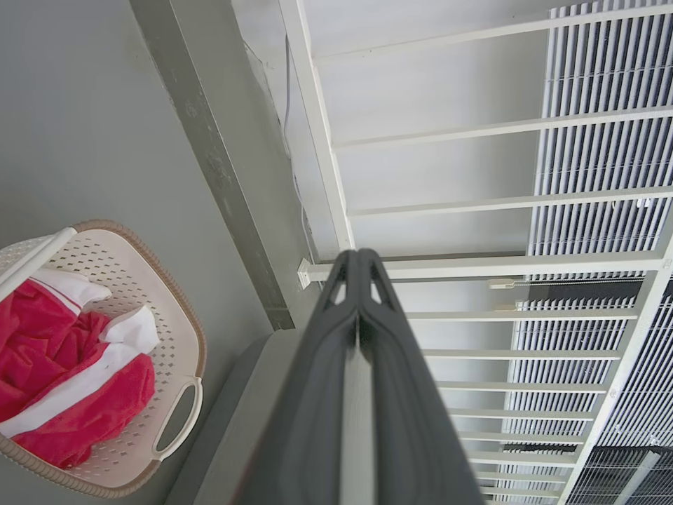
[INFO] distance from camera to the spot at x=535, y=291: 103.6 cm.
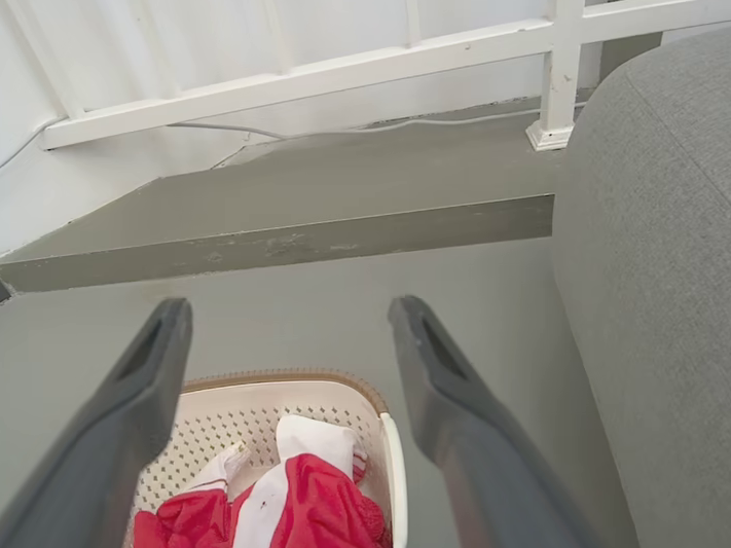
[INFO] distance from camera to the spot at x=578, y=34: 73.7 cm.
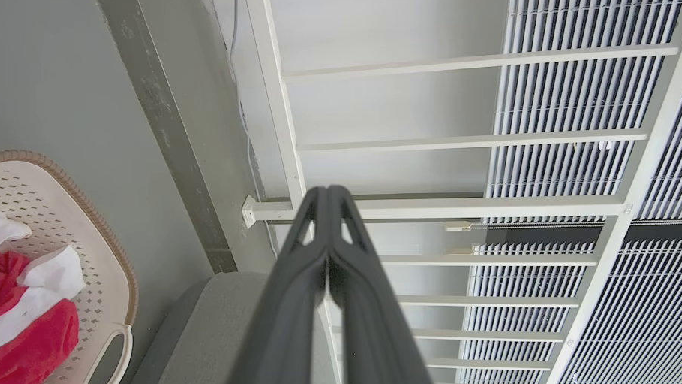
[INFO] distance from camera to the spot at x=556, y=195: 98.0 cm.
